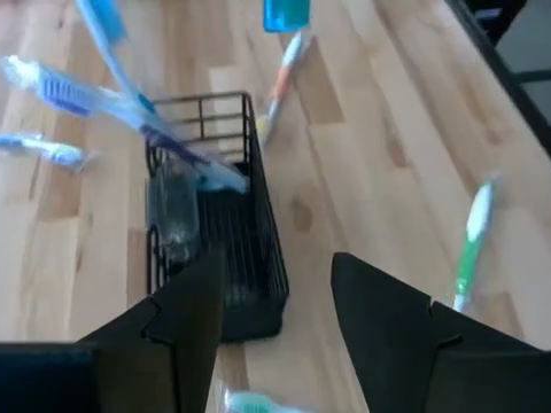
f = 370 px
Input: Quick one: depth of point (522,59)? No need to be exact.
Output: 182 cm.
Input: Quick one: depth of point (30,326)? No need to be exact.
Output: 27 cm.
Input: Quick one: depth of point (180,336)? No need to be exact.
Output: 6 cm.
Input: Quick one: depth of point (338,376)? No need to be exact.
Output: 27 cm.
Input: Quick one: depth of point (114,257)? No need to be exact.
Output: 30 cm.
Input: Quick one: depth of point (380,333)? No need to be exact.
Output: 8 cm.
